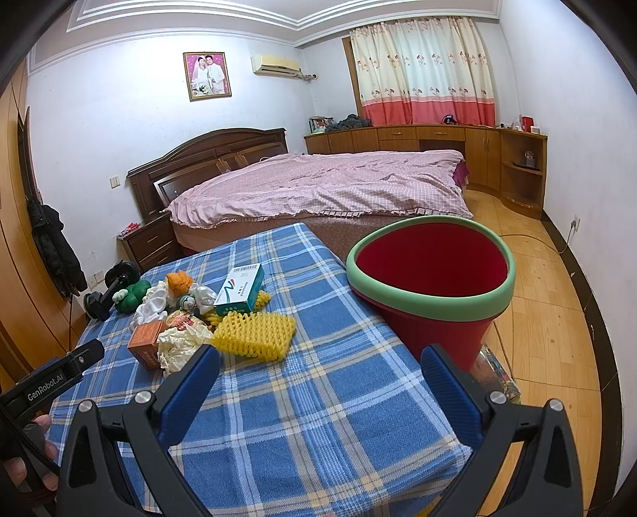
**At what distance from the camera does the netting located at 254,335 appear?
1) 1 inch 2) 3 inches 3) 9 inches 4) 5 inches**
3

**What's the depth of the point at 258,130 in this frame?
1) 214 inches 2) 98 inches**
2

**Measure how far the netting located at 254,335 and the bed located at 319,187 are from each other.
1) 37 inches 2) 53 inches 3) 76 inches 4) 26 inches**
1

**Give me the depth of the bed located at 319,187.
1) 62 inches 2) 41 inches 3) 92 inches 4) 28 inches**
2

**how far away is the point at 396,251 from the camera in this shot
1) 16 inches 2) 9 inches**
1

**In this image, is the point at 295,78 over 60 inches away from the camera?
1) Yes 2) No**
1

